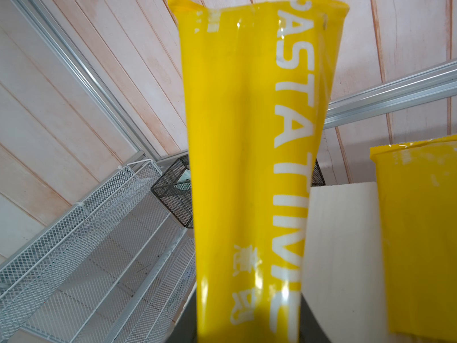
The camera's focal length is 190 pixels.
jaw tips to the yellow PASTATIME bag at (453, 182) forward along the tool axis ... 0.056 m
finger alignment to the yellow PASTATIME bag at (453, 182) ... right by 0.148 m / up by 0.019 m
